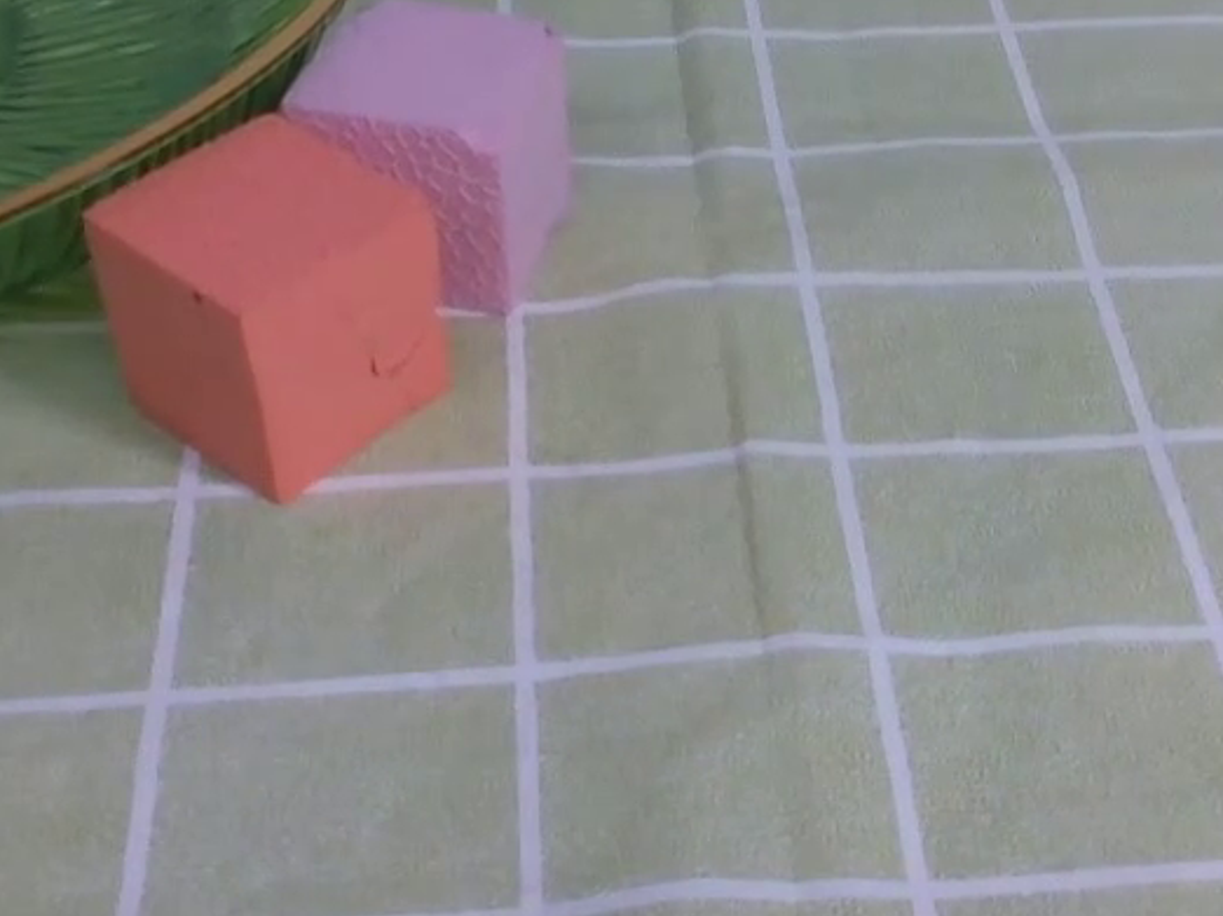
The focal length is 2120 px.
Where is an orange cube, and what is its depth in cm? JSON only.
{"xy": [270, 294], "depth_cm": 30.7}
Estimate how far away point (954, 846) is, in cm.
28.5
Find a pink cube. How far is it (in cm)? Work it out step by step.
Position in the image: (441, 139)
Edge pixels: (364, 9), (555, 232)
Apparent span = √((555 − 364)² + (232 − 9)²) = 294 px
Physical span ≈ 4.9 cm
Distance = focal length × physical span ÷ apparent span = 2120 × 4.9 ÷ 294 = 35.3 cm
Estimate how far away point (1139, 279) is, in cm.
38.0
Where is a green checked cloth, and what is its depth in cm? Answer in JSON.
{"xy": [1067, 286], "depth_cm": 37.7}
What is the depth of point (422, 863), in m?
0.28
